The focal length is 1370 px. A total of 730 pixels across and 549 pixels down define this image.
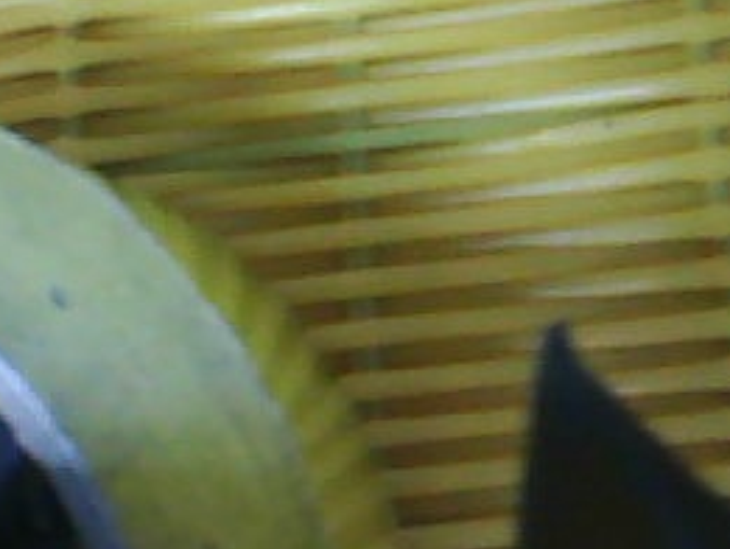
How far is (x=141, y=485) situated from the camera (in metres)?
0.104

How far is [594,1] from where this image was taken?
0.153m

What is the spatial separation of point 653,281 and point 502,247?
1.6cm

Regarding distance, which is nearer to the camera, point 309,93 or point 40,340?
point 40,340

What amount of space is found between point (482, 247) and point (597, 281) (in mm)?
13

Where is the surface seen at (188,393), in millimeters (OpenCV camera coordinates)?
(-13, 9, 105)

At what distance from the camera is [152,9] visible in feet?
0.515

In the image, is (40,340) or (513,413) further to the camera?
(513,413)

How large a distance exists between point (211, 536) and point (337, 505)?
23 mm

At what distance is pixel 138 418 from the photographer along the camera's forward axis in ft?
0.344

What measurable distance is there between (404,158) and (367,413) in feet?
0.093

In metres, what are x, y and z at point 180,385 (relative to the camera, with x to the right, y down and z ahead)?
(-0.014, 0.008, 0.105)

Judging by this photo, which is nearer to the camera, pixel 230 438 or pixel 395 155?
pixel 230 438

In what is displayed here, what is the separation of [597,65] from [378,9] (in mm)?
25

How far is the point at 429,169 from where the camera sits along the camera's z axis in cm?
15.5

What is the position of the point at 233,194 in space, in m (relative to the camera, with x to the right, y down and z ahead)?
(-0.015, -0.009, 0.155)

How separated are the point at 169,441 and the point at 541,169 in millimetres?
64

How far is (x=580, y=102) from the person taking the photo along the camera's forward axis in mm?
153

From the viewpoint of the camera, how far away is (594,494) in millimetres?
101

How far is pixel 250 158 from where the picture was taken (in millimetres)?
156

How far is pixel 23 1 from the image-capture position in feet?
0.518
